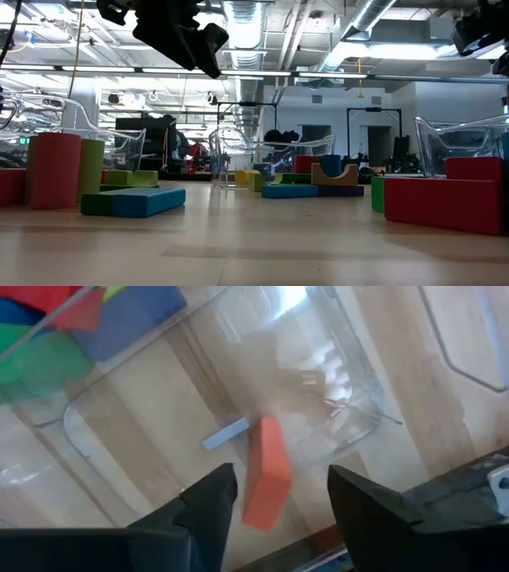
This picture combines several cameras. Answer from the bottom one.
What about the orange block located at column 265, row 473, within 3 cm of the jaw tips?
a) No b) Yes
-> b)
